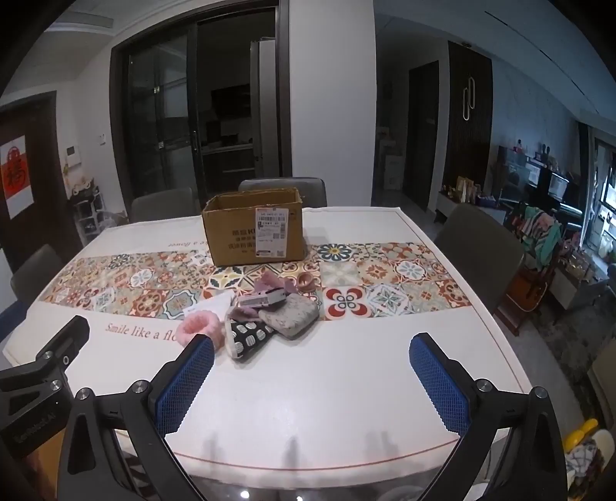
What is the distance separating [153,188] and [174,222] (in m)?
1.28

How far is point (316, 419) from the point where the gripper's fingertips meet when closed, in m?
0.22

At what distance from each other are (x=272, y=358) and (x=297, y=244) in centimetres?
28.8

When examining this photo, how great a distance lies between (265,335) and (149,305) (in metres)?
0.30

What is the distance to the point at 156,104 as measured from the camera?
126.7cm

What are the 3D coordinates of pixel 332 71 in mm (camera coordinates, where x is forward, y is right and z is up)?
(1182, 135, 1280)

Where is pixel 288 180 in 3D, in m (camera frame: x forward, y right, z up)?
(0.918, -0.093, 0.346)

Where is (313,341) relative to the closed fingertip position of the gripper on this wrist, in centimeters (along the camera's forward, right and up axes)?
(26.0, 0.3, -9.2)

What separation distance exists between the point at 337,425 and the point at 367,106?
1709mm

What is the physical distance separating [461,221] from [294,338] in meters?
0.63

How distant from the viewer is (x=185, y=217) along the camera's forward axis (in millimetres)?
893

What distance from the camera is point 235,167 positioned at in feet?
10.79

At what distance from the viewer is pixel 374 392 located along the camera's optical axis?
30.4 cm

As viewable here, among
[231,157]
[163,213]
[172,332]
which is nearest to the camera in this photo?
[172,332]

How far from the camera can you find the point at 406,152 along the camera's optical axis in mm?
3246

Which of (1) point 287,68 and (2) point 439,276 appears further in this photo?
(1) point 287,68

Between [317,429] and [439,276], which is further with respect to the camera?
[439,276]

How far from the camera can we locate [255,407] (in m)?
0.29

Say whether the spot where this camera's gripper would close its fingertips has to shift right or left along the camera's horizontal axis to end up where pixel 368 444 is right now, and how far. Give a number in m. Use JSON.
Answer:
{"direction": "right", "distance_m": 0.073}

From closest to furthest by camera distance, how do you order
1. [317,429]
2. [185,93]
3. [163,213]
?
[317,429]
[163,213]
[185,93]

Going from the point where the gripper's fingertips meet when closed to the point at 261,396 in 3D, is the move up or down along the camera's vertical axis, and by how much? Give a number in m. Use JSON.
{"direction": "down", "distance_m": 0.154}

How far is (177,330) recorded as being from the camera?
0.34 metres

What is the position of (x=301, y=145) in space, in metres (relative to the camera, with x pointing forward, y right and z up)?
(1.483, -0.068, 0.822)

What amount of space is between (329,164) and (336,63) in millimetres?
759

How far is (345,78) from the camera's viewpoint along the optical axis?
121.0 centimetres

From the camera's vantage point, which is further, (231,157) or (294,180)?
(231,157)

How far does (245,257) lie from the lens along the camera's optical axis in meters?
0.56
